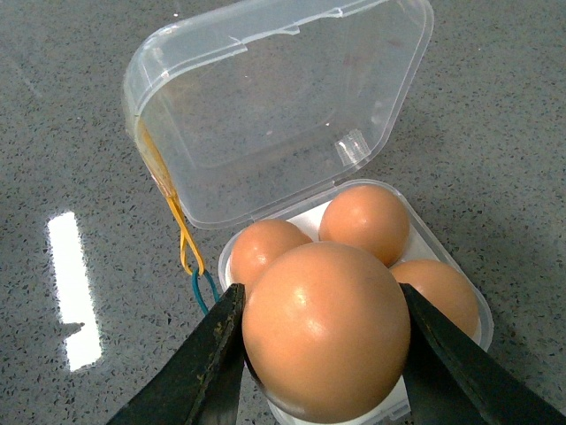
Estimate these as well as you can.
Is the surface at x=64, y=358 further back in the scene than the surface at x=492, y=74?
No
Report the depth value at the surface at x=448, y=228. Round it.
That's 21 cm.
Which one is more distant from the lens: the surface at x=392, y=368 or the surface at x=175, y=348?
the surface at x=175, y=348
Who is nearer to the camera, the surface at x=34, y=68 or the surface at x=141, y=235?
The surface at x=141, y=235.
